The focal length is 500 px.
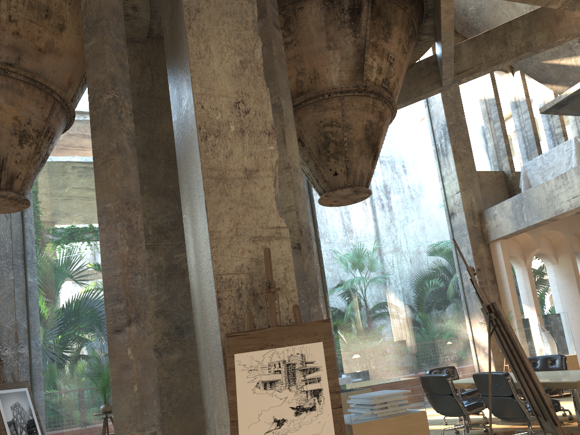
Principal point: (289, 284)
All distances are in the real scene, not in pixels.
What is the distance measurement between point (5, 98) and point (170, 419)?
446 centimetres

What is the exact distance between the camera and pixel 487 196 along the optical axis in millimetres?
11518

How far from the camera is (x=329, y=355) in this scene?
311cm

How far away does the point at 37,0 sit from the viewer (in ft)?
18.1

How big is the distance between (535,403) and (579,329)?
8950 mm

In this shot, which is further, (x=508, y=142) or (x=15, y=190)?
(x=508, y=142)

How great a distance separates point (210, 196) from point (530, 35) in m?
7.08

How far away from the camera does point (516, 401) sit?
17.6 ft

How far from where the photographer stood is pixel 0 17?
17.5 feet

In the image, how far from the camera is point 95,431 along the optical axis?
33.6m

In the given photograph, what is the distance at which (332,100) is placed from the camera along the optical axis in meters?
6.92

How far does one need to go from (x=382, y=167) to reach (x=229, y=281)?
2082 inches

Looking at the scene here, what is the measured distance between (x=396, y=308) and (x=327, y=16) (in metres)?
46.1

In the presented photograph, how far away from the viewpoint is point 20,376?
25.9 ft

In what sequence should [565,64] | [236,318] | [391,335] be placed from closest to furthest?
1. [236,318]
2. [565,64]
3. [391,335]

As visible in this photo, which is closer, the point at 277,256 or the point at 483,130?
the point at 277,256

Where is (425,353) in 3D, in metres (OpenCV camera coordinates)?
(13.05, 6.65, 48.07)

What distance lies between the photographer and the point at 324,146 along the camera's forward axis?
714 centimetres

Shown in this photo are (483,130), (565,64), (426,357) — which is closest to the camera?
(565,64)

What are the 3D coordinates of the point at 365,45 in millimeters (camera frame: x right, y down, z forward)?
(1033, -3275, 6799)

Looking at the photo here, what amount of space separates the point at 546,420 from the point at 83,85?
259 inches

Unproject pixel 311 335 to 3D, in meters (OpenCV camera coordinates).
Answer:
(0.14, 0.32, 3.19)

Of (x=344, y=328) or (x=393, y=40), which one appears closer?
(x=393, y=40)
